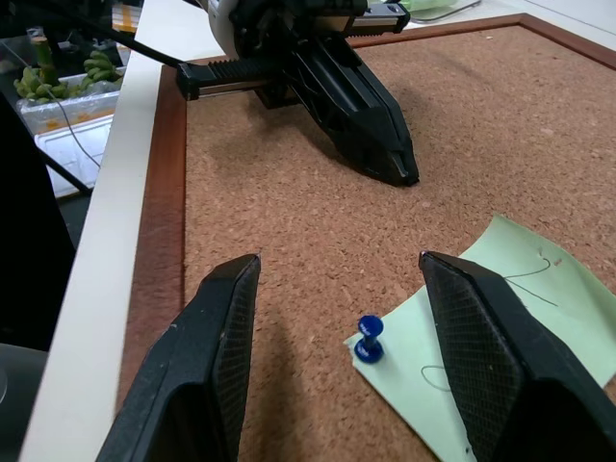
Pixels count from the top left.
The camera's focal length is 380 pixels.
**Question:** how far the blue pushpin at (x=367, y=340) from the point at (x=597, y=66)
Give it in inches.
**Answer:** 9.9

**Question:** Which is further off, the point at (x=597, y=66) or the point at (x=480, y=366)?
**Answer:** point at (x=597, y=66)

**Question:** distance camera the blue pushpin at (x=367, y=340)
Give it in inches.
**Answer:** 4.0

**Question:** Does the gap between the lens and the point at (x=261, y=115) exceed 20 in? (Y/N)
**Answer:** N.

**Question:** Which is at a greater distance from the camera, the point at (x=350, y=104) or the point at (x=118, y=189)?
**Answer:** point at (x=118, y=189)

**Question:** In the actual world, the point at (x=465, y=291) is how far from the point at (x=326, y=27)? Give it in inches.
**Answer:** 5.4

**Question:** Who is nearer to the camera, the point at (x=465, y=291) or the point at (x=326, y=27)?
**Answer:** point at (x=465, y=291)

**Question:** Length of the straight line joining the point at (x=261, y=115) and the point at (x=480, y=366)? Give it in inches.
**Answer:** 7.1

